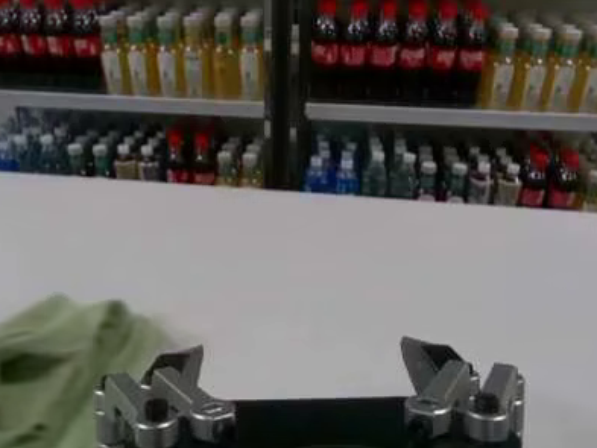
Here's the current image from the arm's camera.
Query: Is it the case that point (x=571, y=284) lies farther from the camera than point (x=161, y=322)?
Result: Yes
Query: From the camera's point of view, is point (x=574, y=152) or point (x=505, y=304) farther away? Tell me briefly.
Result: Point (x=574, y=152), by depth.
Query: Estimate the camera's range to point (x=458, y=84). Tell me briefly.
Result: 4.2 feet or so.
Query: 7 feet: is point (x=354, y=11) farther than that from the camera?
Result: No
Query: Looking at this photo, what's the depth of point (x=538, y=75)? Tell me briefly.
Result: It's 4.0 feet away.
